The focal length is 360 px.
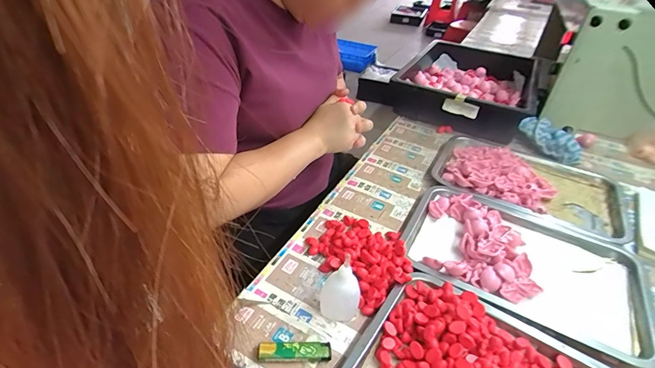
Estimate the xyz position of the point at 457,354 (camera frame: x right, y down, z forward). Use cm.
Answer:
(14.0, 18.3, 40.4)

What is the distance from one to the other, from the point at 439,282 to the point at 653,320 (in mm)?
294

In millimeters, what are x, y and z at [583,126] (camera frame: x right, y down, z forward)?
(717, -164, 1061)

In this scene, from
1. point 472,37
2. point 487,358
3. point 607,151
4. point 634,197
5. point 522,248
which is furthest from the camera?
point 472,37

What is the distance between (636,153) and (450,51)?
0.656 meters

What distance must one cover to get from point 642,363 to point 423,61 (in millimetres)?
1056

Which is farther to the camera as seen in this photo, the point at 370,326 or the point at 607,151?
the point at 607,151

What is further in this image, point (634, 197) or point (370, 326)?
point (634, 197)

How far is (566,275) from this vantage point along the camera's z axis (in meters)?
0.562

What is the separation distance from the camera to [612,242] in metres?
0.625

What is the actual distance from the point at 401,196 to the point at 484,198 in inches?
5.78

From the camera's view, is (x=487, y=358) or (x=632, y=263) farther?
(x=632, y=263)

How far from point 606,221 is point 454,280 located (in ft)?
1.269

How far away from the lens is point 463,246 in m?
0.565

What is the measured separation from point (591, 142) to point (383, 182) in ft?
2.151

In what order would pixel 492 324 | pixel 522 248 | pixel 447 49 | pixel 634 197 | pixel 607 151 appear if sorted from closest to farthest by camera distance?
pixel 492 324 < pixel 522 248 < pixel 634 197 < pixel 607 151 < pixel 447 49

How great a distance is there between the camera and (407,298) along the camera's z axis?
18.42 inches

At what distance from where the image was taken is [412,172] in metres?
0.736

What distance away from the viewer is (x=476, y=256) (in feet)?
1.784

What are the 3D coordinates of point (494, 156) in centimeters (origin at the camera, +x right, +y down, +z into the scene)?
(34.1, -5.7, 76.1)

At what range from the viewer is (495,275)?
1.668ft

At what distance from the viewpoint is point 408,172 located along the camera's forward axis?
73.6 cm

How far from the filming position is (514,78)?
1.238 metres
